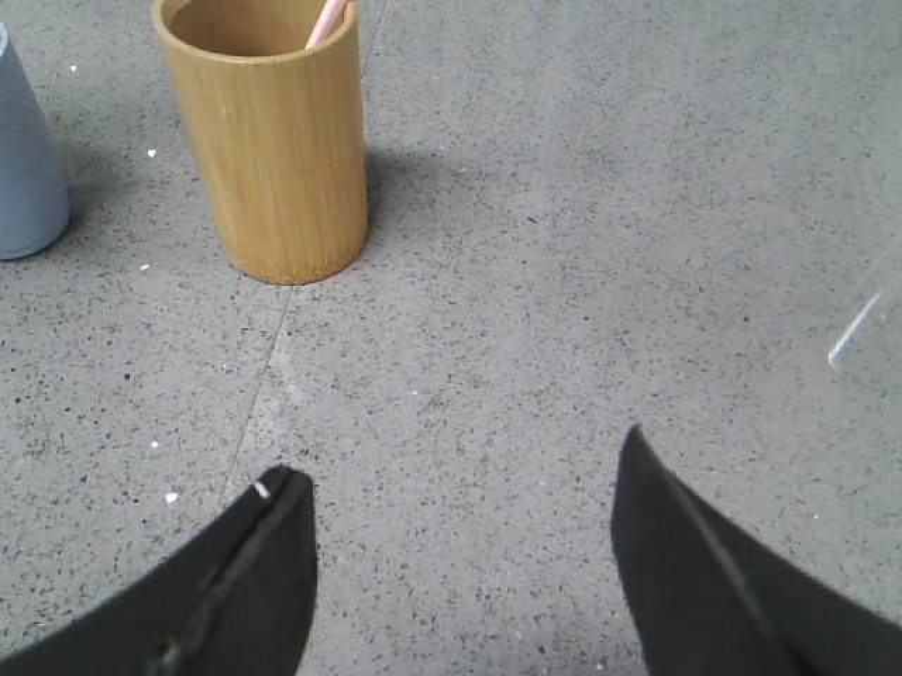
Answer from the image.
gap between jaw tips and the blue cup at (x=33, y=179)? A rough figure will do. ~32 centimetres
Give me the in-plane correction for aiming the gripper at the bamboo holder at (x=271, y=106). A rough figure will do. 7 centimetres to the left, 5 centimetres up
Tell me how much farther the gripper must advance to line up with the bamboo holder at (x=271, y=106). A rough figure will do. ~19 centimetres
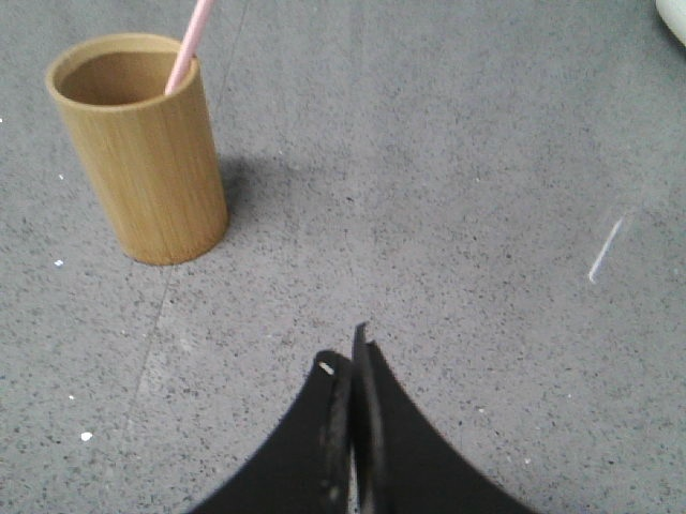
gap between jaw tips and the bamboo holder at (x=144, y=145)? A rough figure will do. ~22 centimetres
